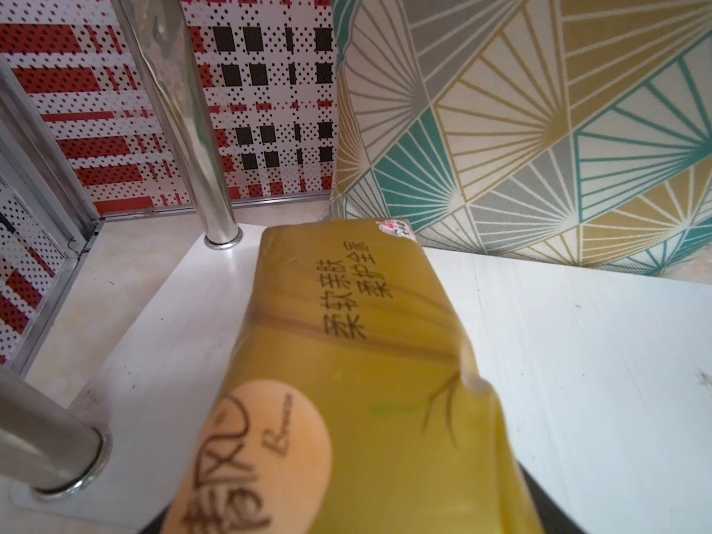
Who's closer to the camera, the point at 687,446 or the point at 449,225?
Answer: The point at 687,446
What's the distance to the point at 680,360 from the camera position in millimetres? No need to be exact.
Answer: 197 mm
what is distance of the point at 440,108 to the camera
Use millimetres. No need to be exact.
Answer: 183 mm
